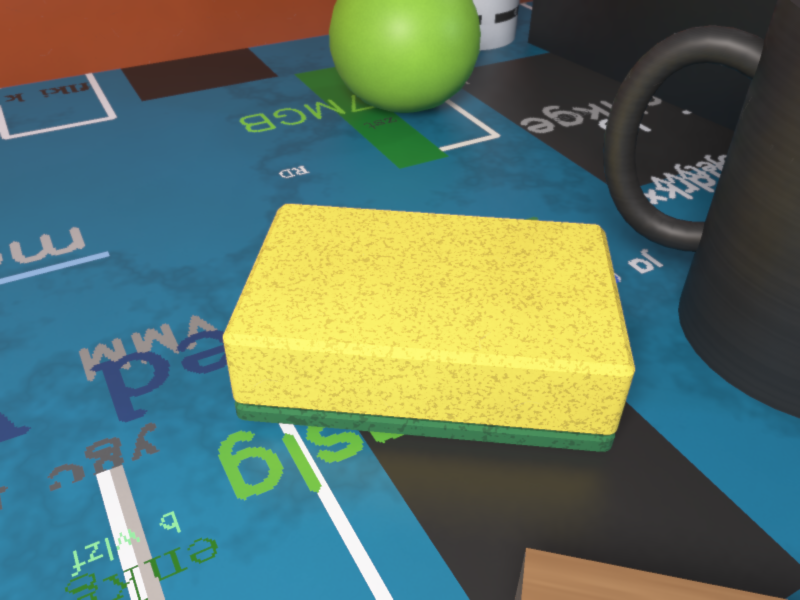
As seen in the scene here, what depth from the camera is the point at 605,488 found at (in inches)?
7.48

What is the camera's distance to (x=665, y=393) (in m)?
0.22

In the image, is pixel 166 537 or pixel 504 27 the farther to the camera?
pixel 504 27

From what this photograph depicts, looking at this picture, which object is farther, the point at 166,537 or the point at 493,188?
the point at 493,188

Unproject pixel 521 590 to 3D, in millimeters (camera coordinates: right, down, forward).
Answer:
(23, 54, 136)

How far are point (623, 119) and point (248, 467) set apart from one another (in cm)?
15.0

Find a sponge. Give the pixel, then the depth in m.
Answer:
(432,328), 0.190 m

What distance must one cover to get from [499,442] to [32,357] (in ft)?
0.47

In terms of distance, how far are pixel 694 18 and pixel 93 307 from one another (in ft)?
0.99

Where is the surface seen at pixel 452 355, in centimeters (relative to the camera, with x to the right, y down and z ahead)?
(1.3, 1.4, 18.3)

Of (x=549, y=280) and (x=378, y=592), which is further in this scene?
(x=549, y=280)

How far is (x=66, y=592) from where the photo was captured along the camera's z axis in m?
0.17

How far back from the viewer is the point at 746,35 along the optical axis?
0.20m

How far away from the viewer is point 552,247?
0.22m

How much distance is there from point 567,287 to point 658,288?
0.07 meters

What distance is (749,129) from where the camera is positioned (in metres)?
0.20

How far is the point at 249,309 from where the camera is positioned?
7.68 inches

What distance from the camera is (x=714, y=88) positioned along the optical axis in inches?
14.07
